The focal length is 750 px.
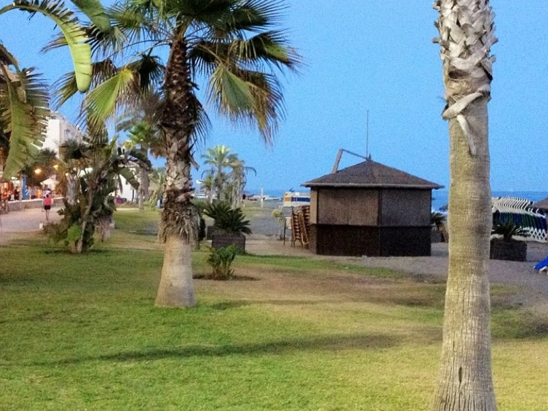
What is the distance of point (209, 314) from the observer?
10.5 m

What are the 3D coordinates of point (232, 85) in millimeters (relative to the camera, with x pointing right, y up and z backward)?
(-555, 1588, -9981)

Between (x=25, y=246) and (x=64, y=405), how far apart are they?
54.3 feet

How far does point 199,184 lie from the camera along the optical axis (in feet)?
252

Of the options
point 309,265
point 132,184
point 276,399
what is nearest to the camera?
point 276,399

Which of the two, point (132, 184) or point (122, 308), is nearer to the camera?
point (122, 308)

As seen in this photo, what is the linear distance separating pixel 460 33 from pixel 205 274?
1169 centimetres

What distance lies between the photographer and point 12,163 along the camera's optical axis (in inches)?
326

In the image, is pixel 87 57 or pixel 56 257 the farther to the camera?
pixel 56 257

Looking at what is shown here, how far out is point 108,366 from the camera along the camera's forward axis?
23.6 ft

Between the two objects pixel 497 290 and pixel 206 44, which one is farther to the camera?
pixel 497 290

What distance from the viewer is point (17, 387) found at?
634 cm

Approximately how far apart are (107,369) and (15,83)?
11.9 feet

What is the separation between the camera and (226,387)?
21.2ft

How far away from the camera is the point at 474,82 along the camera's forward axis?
4.80 metres

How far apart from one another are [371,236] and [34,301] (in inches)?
537

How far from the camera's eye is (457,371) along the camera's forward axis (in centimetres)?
480

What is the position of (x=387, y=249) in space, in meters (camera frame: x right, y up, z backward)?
(3.52, -1.37, -23.27)

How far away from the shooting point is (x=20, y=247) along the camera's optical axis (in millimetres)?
21087

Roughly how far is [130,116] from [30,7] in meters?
4.13

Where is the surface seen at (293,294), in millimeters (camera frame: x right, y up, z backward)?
(350, -1589, -13488)

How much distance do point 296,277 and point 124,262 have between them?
4.39 m

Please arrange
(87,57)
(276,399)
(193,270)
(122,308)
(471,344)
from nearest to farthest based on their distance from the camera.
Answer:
(471,344)
(276,399)
(87,57)
(122,308)
(193,270)
